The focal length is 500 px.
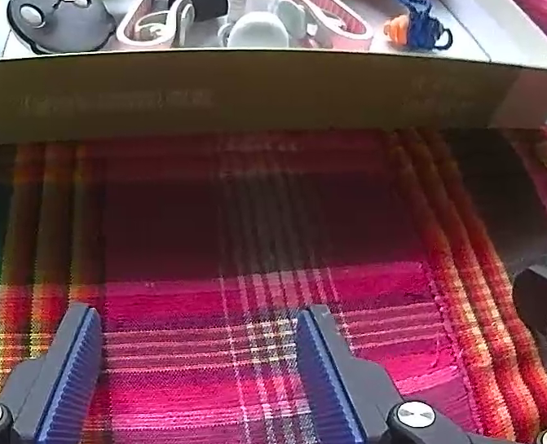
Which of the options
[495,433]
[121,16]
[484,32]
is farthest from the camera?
[484,32]

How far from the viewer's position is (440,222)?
165mm

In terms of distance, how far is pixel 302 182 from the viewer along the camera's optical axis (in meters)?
0.165

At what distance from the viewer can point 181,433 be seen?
111mm

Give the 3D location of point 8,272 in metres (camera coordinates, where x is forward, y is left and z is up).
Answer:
(0.126, 0.073, -0.015)

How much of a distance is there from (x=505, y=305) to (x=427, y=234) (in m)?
0.036

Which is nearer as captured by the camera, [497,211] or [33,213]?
[33,213]

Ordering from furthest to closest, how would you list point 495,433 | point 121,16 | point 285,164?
point 121,16 → point 285,164 → point 495,433

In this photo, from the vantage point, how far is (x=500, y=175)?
0.185 meters

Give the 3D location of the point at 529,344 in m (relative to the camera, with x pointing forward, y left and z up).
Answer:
(0.142, -0.082, -0.039)

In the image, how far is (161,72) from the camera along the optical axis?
0.470ft

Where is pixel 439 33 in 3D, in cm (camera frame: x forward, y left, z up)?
(21.9, -8.2, 8.7)

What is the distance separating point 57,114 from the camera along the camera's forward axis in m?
0.147

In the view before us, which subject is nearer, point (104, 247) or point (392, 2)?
point (104, 247)

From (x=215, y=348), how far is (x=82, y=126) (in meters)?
0.084

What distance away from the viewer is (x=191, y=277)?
0.137 meters

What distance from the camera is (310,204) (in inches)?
6.30

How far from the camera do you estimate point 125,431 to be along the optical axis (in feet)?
0.356

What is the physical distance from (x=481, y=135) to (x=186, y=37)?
0.431 feet

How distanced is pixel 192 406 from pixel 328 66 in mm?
108

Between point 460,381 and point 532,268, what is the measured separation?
4.1 cm

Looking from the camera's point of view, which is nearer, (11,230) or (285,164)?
(11,230)

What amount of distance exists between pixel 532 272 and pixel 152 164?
0.125m
